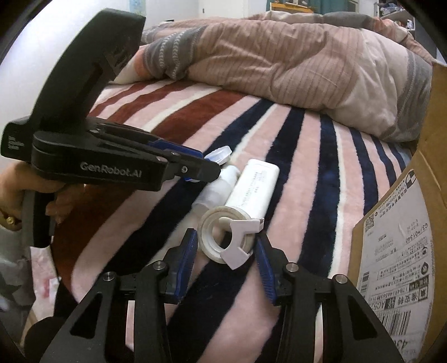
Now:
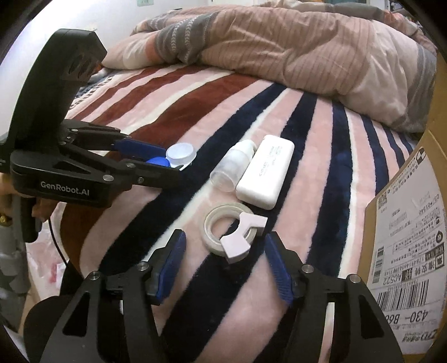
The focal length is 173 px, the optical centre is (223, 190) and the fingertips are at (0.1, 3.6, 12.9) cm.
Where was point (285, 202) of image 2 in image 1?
[269, 230]
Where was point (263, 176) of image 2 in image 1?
[246, 204]
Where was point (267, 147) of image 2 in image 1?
[250, 173]
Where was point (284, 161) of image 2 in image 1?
[268, 187]
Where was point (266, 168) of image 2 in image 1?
[249, 195]
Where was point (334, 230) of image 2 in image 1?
[319, 255]
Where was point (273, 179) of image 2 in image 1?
[257, 207]
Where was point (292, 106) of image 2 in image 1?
[279, 124]
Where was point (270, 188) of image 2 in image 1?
[254, 216]
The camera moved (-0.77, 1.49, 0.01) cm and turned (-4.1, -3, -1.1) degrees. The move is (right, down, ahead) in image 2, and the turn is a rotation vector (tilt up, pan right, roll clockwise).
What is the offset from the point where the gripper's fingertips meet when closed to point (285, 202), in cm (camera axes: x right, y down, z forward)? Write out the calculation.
Match in image 1: (269, 230)
Lens distortion: small
Without the rotation = (269, 230) rotated by (4.1, 3, 1.1) degrees = (277, 219)
Shift in y = 219 - 202 = 17 px
Pixels from centre = 219 - 190 = 29 px
Depth = (focal length * move down - pixels from centre * move ahead) / shift = (173 * 1.49 - 29 * 0.01) / 17 = (257.77 - 0.29) / 17 = 257.48 / 17 = 15.1 cm
Right of the camera ≈ 5.7 cm
Down from the camera ≈ 1.1 cm
From the fingertips = (right, down, depth) - fingertips = (5.7, 1.1, 15.1) - (0.1, 3.6, 12.9) = (5.6, -2.5, 2.2) cm
Is that point where the fingertips would close? no
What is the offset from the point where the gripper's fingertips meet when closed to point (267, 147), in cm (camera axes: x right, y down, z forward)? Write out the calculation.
Match in image 1: (250, 173)
Lens distortion: too large to triangulate
Depth by eye ≈ 16.3 cm
Right of the camera ≈ 4.4 cm
Down from the camera ≈ -4.3 cm
From the fingertips = (right, down, depth) - fingertips = (4.4, -4.3, 16.3) - (0.1, 3.6, 12.9) = (4.3, -7.9, 3.4) cm
Is that point where the fingertips would close? no
